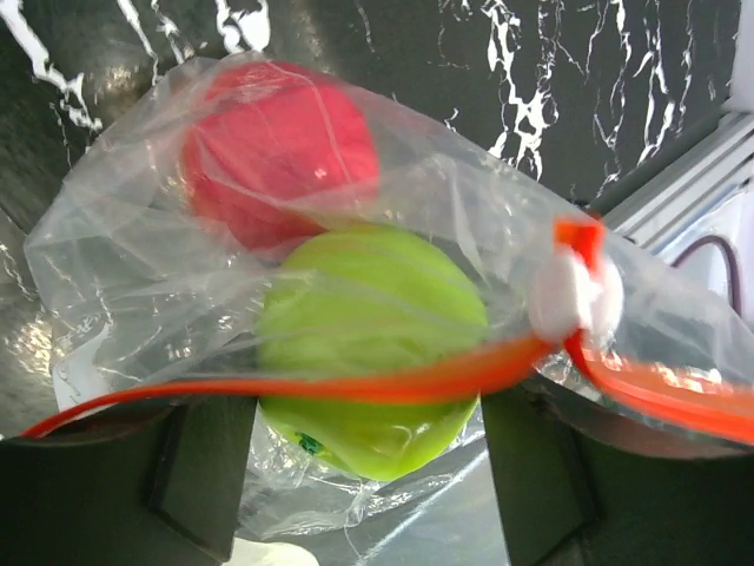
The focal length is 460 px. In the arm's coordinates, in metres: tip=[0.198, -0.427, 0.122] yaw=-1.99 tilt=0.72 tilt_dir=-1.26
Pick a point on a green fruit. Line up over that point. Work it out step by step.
Green fruit: at (371, 336)
Going straight down, the gripper lands at: (258, 252)
Offset right in the image ≈ -0.011 m, ignoring height (the point only appears right of the landing spot because of the viewpoint)
Offset up in the image ≈ 0.016 m, ignoring height (the point only appears below the landing spot because of the viewpoint)
Image right, in the arm's axes = (cos(yaw), sin(yaw)) = (cos(-1.99), sin(-1.99)) = (-0.407, -0.913)
Image up, in the arm's axes = (-sin(yaw), cos(yaw)) = (0.913, -0.407)
Move = offset right × image right + offset up × image up = -0.011 × (-0.407, -0.913) + 0.016 × (0.913, -0.407) = (0.019, 0.004) m
New position = tip + move = (0.198, -0.427) + (0.019, 0.004) = (0.217, -0.423) m
Length of the move = √(0.019² + 0.004²) = 0.019 m
Lined up before moving (within 0.02 m)? 0.019 < 0.02, so yes
